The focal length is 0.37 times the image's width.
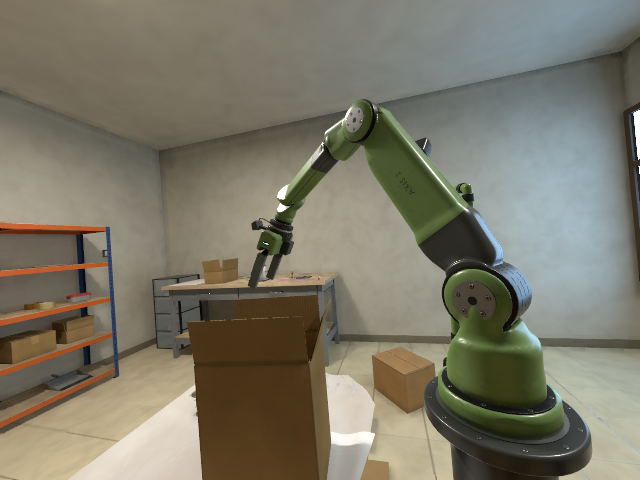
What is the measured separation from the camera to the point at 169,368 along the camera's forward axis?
2.637 m

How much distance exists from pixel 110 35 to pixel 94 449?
2.708m

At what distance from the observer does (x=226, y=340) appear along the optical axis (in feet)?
1.946

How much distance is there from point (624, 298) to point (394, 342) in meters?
2.104

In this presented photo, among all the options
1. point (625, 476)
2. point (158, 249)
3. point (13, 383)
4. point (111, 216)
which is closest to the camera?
point (625, 476)

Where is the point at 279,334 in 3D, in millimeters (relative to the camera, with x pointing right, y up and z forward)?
(-91, -213, 575)

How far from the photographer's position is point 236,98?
259.1 cm

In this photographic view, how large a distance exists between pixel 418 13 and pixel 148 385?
370.0cm

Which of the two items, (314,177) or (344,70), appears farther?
(344,70)

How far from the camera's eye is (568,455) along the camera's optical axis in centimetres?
24.5

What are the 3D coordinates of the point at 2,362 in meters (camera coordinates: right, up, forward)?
(-2.376, -0.917, 1.910)

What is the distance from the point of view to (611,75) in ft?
7.689

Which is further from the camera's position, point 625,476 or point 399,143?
point 625,476

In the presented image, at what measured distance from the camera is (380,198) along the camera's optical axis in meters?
2.893

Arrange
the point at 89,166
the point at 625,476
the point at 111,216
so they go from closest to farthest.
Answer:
the point at 625,476, the point at 89,166, the point at 111,216

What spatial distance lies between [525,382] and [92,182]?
3.853 metres

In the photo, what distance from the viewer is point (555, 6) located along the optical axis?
5.895ft

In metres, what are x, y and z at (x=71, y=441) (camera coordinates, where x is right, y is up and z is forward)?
(-1.625, -1.317, 1.669)

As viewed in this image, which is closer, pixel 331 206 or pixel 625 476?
pixel 625 476

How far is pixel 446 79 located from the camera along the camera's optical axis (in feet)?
8.353

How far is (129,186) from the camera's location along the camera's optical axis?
325.3 cm

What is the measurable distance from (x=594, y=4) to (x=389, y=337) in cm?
317.6

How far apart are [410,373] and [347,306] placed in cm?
133.0
